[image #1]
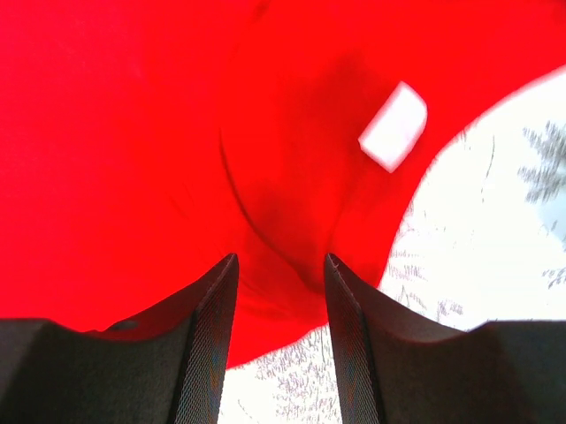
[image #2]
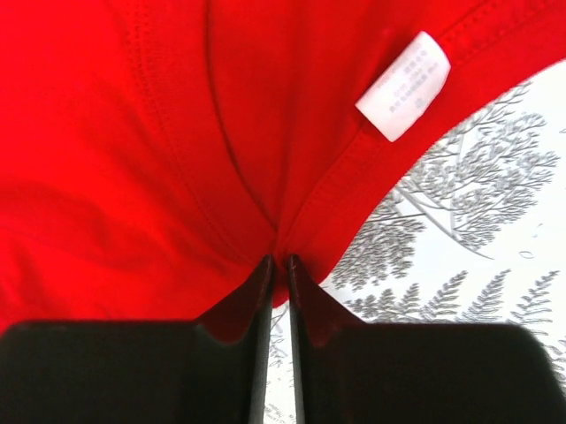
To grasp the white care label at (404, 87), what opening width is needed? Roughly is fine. The white care label at (404, 87) is approximately 17 mm in width.
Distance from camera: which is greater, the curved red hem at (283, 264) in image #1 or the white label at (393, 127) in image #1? Looking at the curved red hem at (283, 264) in image #1 and the white label at (393, 127) in image #1, the one further back is the curved red hem.
